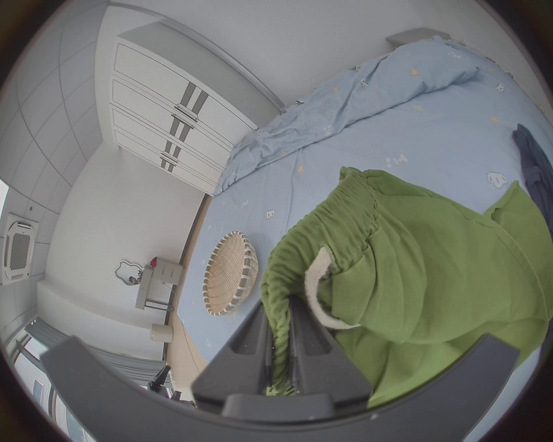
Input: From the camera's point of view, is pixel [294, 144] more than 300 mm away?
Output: yes
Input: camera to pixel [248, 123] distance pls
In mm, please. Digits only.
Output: 1062
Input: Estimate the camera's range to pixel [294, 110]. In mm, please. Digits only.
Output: 719
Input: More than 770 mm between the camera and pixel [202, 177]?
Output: yes
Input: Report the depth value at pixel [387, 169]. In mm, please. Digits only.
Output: 283
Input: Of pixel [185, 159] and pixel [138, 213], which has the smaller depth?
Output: pixel [185, 159]
